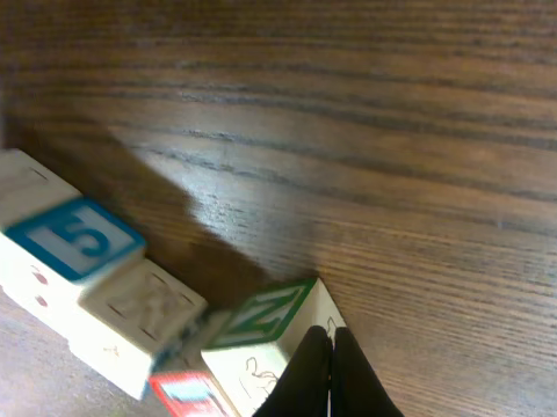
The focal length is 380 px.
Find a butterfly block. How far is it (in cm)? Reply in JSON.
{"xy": [246, 353], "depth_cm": 9.9}
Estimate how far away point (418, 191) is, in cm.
9.6
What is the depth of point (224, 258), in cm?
12.9
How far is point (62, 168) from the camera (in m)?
0.14
